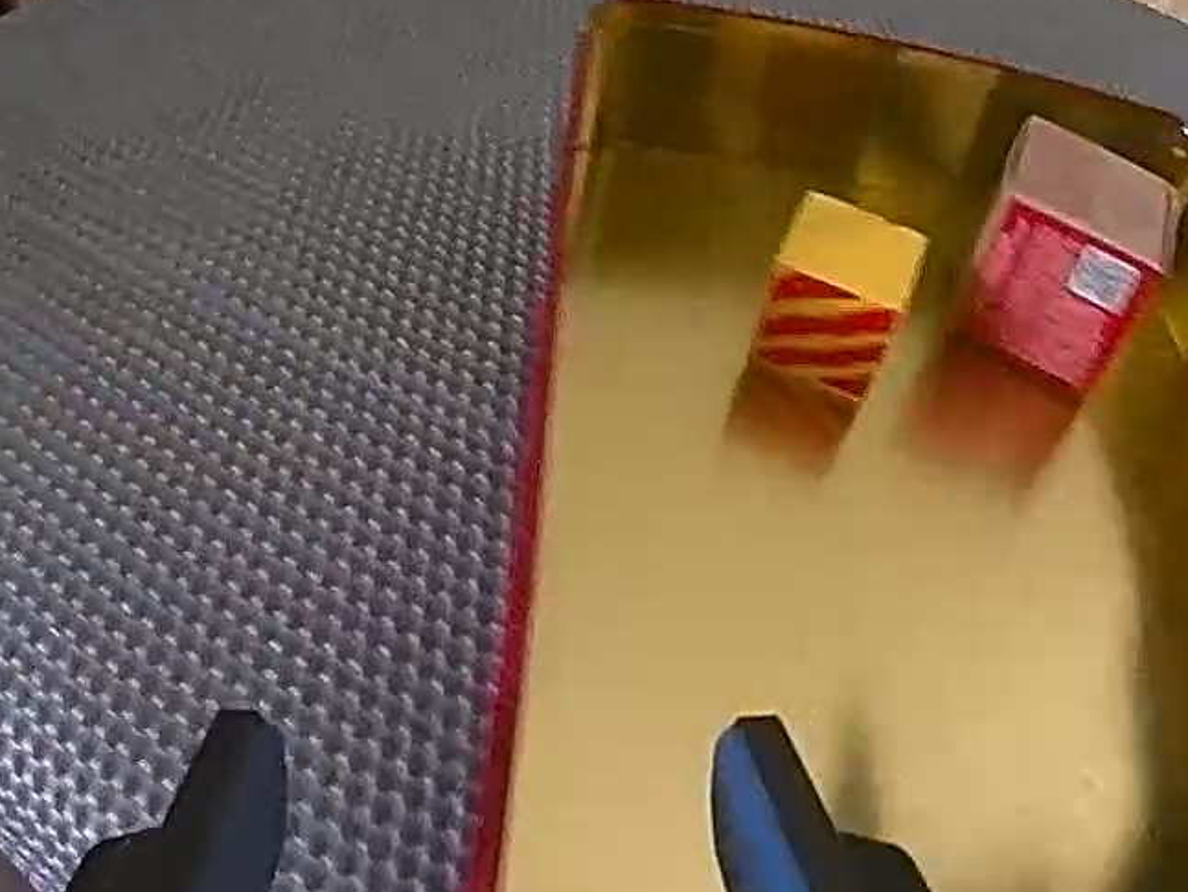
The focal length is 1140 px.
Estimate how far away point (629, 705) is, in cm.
20.5
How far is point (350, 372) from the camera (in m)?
0.26
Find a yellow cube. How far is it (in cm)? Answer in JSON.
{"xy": [846, 273], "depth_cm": 23.5}
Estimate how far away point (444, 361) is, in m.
0.26
